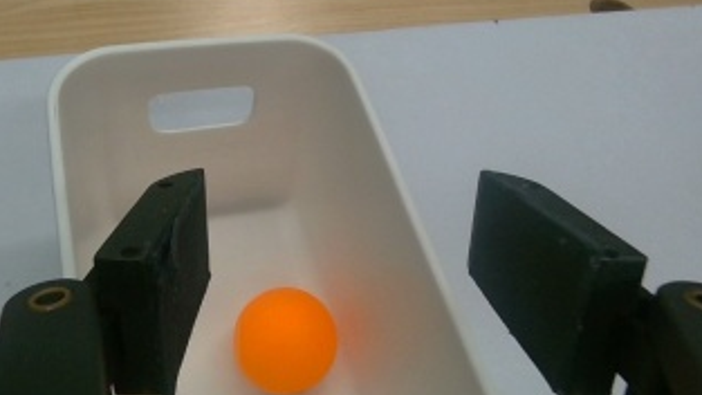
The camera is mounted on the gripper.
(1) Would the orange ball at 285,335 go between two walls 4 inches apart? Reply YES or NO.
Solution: YES
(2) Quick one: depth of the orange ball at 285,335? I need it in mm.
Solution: 198
